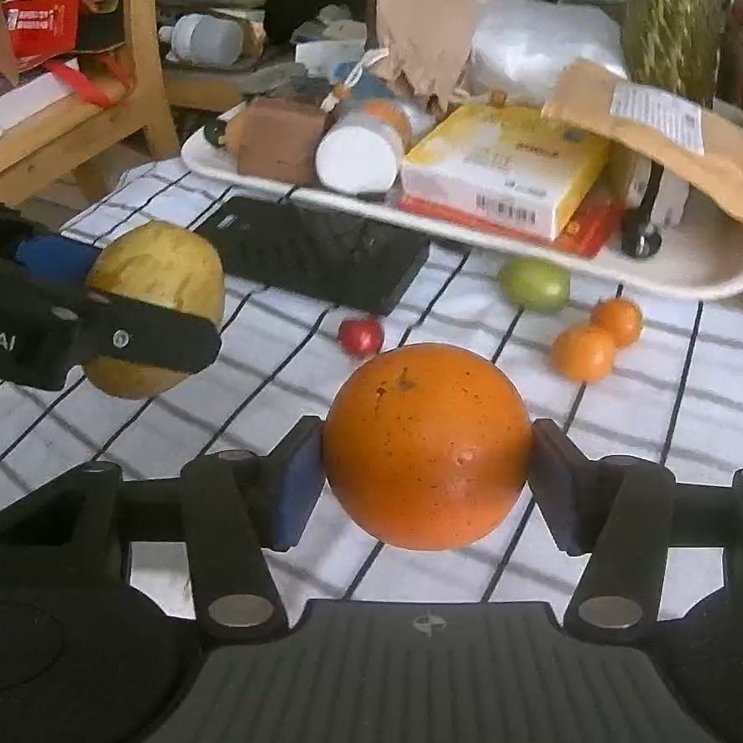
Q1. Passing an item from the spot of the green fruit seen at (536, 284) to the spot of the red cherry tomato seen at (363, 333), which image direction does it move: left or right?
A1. Left

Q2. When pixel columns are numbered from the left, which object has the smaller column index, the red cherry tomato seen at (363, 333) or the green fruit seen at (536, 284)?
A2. The red cherry tomato

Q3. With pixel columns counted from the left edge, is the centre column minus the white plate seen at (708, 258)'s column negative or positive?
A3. Negative

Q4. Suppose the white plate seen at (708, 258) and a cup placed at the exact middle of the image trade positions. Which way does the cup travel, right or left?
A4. Right

